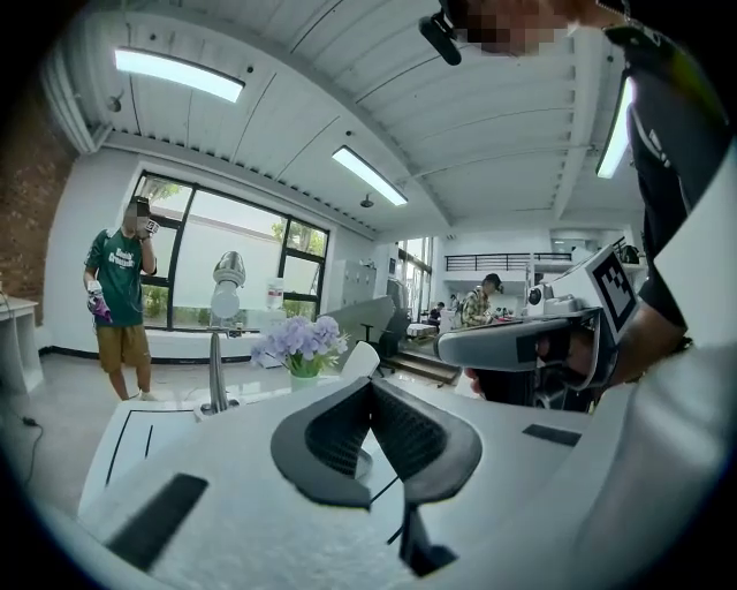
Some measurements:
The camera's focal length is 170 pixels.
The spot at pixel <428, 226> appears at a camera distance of 3.24 m.
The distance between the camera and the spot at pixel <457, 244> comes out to 5.58 m.
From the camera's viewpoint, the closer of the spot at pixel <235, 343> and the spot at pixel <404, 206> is the spot at pixel <235, 343>.
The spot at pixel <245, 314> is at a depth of 2.44 m.
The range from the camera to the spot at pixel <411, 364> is 2.77 m.
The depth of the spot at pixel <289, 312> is 3.09 m.
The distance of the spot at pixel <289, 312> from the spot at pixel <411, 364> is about 2.38 m.
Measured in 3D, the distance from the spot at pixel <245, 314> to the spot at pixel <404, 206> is 3.19 m.
